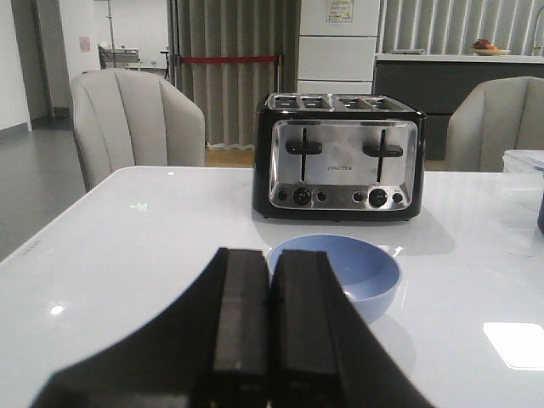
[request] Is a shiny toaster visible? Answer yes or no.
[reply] yes
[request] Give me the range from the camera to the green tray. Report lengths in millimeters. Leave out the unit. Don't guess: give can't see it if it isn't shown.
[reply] can't see it
